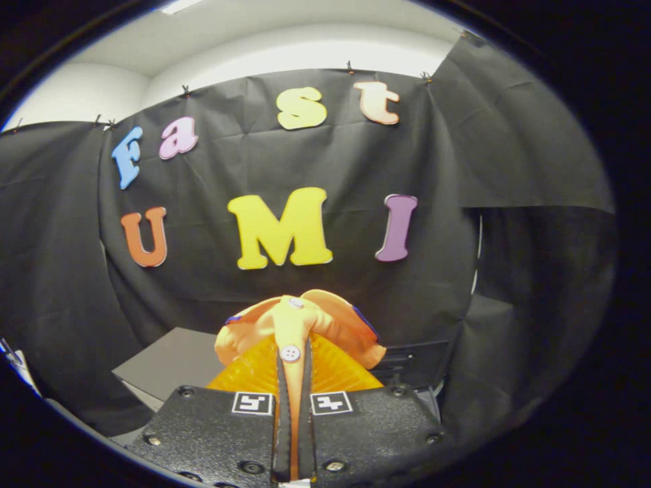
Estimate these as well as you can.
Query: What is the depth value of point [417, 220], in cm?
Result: 77.1
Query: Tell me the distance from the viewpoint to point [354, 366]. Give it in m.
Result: 0.095
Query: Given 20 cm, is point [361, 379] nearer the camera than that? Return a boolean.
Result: true
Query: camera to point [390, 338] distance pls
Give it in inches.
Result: 33.7
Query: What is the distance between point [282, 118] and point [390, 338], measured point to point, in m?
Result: 1.131
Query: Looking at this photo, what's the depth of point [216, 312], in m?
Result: 0.809
